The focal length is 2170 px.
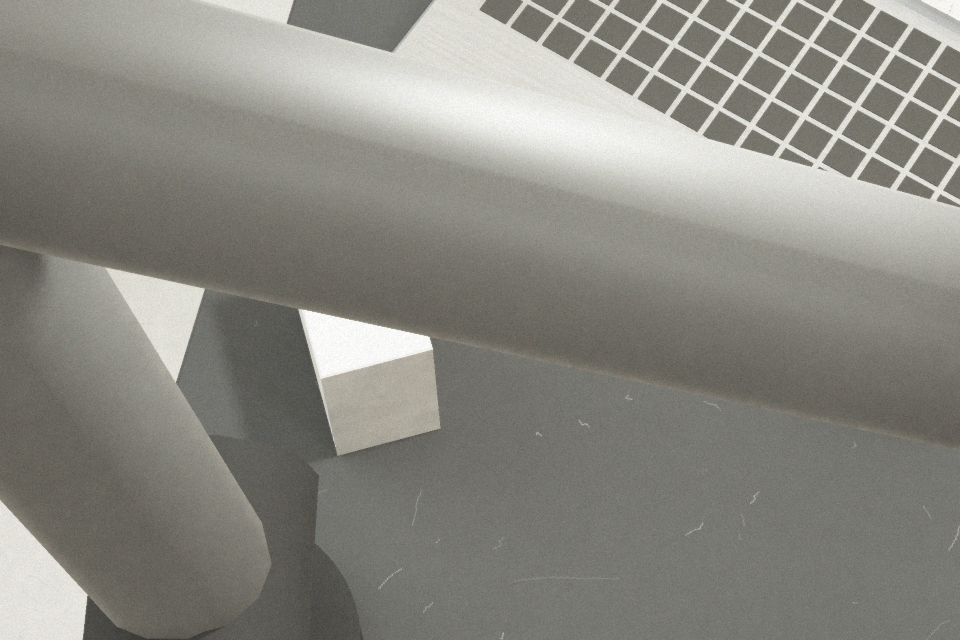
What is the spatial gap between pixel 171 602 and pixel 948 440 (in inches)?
11.87

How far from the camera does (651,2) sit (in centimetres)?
110.7

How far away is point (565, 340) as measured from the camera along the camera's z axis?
0.567 meters

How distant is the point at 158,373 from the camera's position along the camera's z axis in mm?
692

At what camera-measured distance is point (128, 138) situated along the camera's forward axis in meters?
0.500

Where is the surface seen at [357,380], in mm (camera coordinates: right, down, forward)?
(-53, 26, 948)

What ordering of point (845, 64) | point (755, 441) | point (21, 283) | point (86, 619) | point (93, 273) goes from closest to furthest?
point (21, 283) < point (93, 273) < point (86, 619) < point (755, 441) < point (845, 64)

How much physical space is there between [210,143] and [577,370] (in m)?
0.545

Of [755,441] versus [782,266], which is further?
[755,441]

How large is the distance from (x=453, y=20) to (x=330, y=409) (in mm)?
242

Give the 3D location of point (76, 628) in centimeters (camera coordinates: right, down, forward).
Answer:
(-33.4, 25.6, 180.1)

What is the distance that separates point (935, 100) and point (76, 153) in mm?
668

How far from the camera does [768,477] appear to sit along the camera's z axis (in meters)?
1.014

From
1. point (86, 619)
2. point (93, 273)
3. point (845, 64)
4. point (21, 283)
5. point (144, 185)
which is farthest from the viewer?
point (845, 64)

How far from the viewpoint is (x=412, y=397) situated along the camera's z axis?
3.224 ft

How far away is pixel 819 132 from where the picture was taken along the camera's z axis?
1.074m

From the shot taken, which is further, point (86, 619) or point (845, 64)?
point (845, 64)

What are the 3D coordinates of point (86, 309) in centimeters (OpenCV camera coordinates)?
(-11.2, -0.3, 61.6)

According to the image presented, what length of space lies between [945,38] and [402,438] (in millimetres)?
343

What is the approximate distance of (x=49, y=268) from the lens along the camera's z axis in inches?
23.02

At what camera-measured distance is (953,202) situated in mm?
1057

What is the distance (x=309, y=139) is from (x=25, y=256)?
0.096 meters

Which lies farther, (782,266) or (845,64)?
(845,64)
